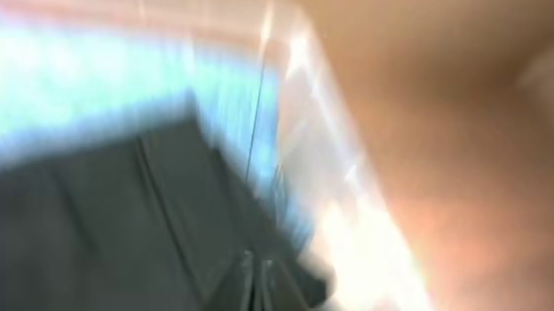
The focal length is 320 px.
Input: Of the two, the spot at 145,19 and the spot at 390,171, which one is farther back?
Output: spot at 390,171
Input: How far is the spot at 390,171 away from the spot at 363,153, in millimetres? Leave out the unit.
Output: 44
Input: Between the spot at 465,161 and the spot at 363,153, which is nearer the lens?
Output: spot at 363,153
Input: Find the distance between the spot at 344,203 and the camera. Report lengths in millimetres. Leave out the unit.
Output: 237
Input: Can you tell if the spot at 409,203 is closer to the camera than the spot at 542,23? Answer yes or no.
Output: yes
Input: What's the length of the vector from the spot at 145,19 to the spot at 542,23, in millimetres? Leave out the unit.
Output: 730
